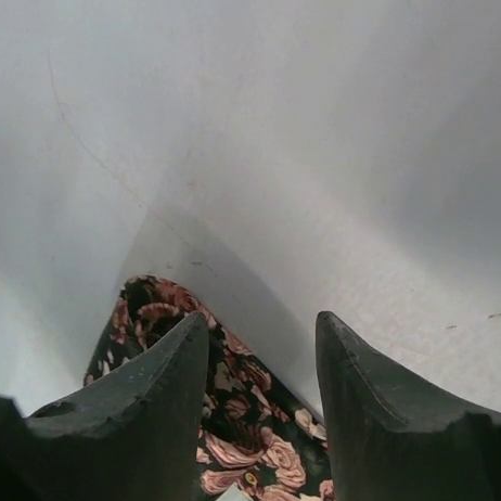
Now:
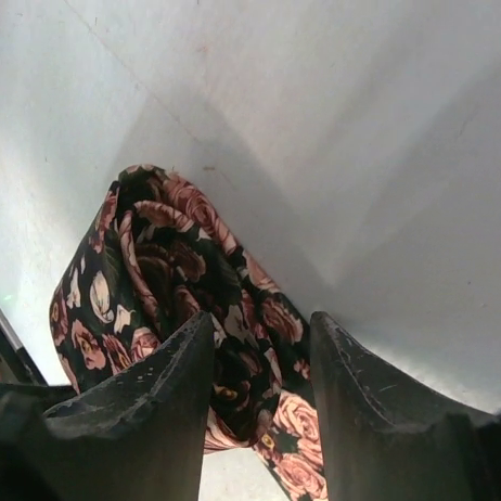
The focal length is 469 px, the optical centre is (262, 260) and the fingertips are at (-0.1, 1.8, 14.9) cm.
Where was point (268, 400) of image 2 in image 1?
[251, 433]
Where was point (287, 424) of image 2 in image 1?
[266, 458]
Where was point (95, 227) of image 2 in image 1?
[114, 324]
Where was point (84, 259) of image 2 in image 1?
[110, 351]
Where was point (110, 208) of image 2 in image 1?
[124, 310]
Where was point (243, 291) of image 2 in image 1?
[225, 350]
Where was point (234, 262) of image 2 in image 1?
[217, 335]
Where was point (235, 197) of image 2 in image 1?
[217, 283]
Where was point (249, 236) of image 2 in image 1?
[227, 314]
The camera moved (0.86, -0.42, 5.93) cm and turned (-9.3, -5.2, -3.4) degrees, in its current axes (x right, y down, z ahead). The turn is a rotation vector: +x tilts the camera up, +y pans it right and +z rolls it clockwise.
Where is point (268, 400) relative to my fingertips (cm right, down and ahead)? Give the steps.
Same point in image 1: (251, 433)
Lens distortion: small
With the camera's turn undone = (251, 433) rotated by (9.3, 5.2, 3.4) degrees = (286, 351)
Shift in y = 351 - 400 = -49 px
Pixels from centre = 351 - 260 = 91 px
Depth = (focal length · move down - pixels from centre · move ahead) / shift = (469 · (-0.42) - 91 · 5.93) / (-49) = (-196.98 - 539.63) / (-49) = -736.61 / (-49) = 15.0 cm
Right of the camera = (x - centre x) · depth / focal length = (268 - 262) · 15.0 / 469 = 0.2 cm
Down from the camera = (y - centre y) · depth / focal length = (400 - 260) · 15.0 / 469 = 4.5 cm
From the fingertips = (right, down, depth) - fingertips = (0.2, 4.5, 15.0) - (-0.1, 1.8, 14.9) = (0.3, 2.7, 0.1) cm
Between the fingers? maybe
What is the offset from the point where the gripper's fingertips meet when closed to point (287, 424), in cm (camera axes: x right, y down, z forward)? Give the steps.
Same point in image 1: (266, 458)
Lens distortion: small
With the camera's turn undone = (266, 458) rotated by (9.3, 5.2, 3.4) degrees = (298, 375)
Shift in y = 375 - 424 = -49 px
Pixels from centre = 375 - 260 = 115 px
Depth = (focal length · move down - pixels from centre · move ahead) / shift = (469 · (-0.42) - 115 · 5.93) / (-49) = (-196.98 - 681.95) / (-49) = -878.93 / (-49) = 17.9 cm
Right of the camera = (x - centre x) · depth / focal length = (287 - 262) · 17.9 / 469 = 1.0 cm
Down from the camera = (y - centre y) · depth / focal length = (424 - 260) · 17.9 / 469 = 6.3 cm
From the fingertips = (right, down, depth) - fingertips = (1.0, 6.3, 17.9) - (-0.1, 1.8, 14.9) = (1.1, 4.5, 3.0) cm
Between the fingers? no
